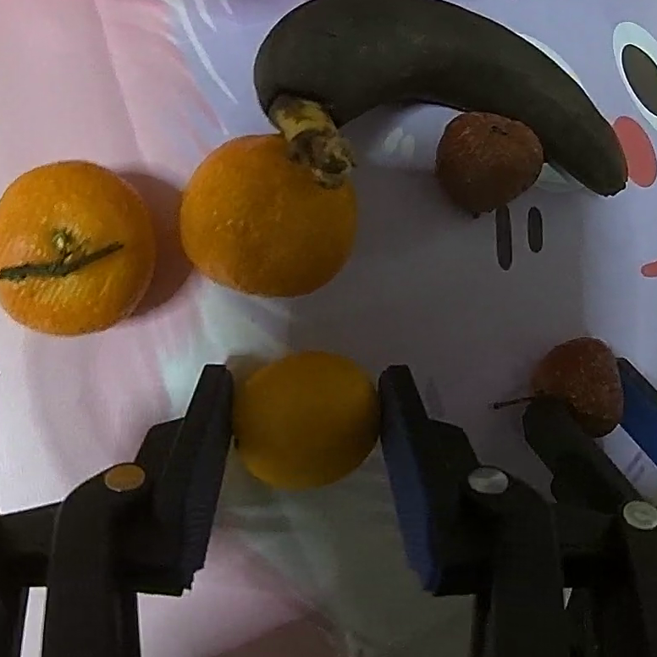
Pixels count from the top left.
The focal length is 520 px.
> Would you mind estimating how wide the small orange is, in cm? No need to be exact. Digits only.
3
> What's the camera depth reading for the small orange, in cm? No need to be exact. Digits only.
11
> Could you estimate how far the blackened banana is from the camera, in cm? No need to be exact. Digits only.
13
